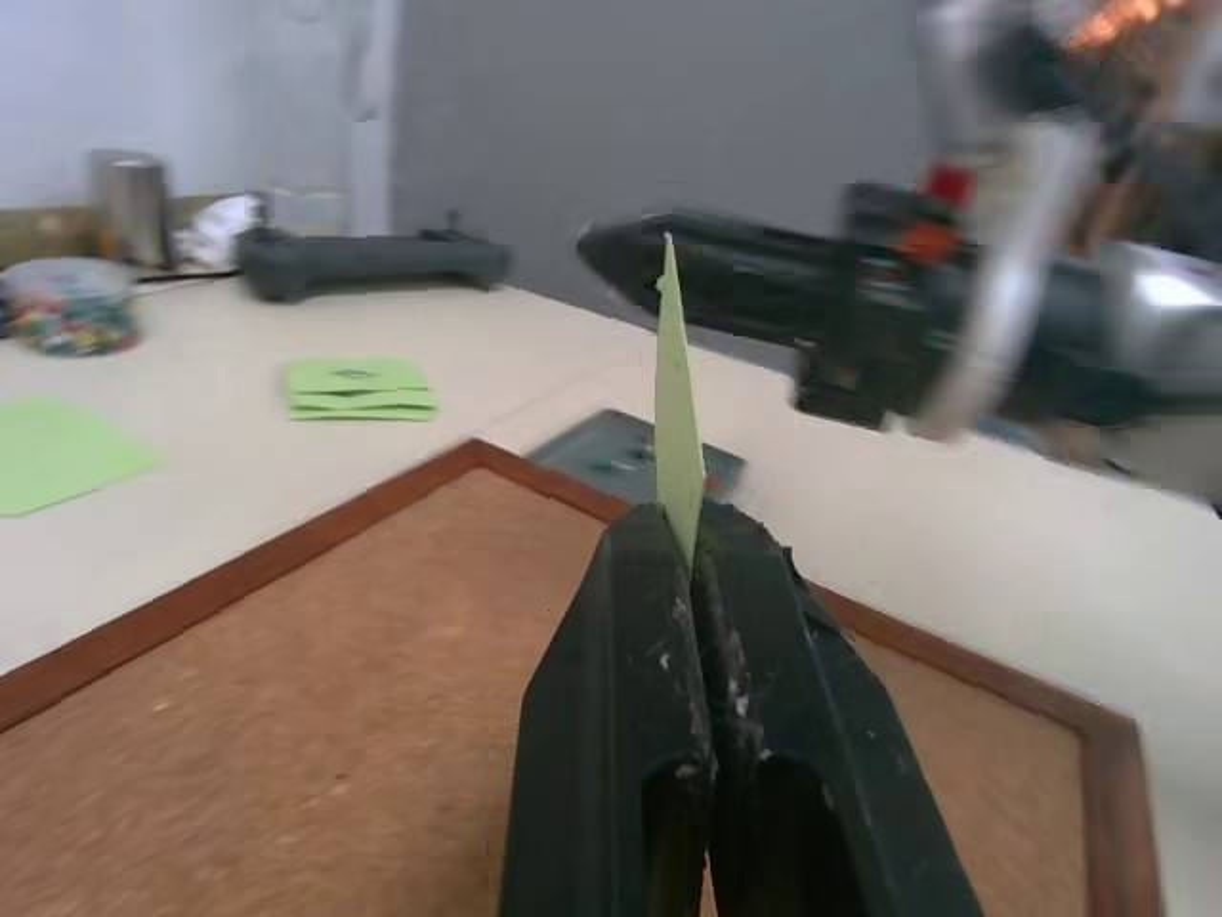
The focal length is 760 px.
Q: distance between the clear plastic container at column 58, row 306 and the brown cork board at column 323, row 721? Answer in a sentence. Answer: Going straight from the clear plastic container at column 58, row 306 to the brown cork board at column 323, row 721 covers 0.333 m.
